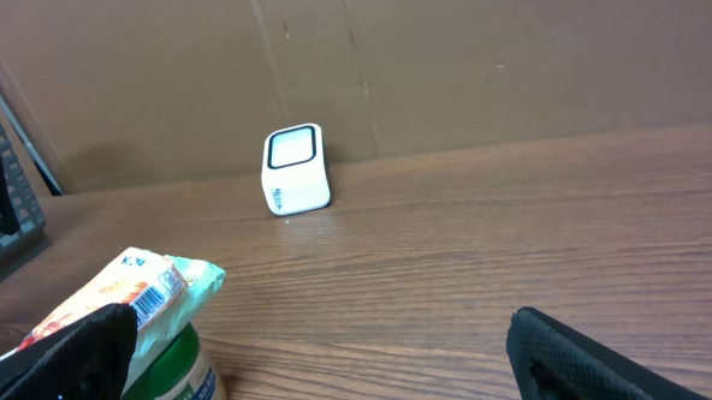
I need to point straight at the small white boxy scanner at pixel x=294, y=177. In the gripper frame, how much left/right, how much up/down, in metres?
0.043 to the left, then 0.143 down
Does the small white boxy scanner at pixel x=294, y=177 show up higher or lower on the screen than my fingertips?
higher
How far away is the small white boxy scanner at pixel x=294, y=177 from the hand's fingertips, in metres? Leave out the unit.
0.440
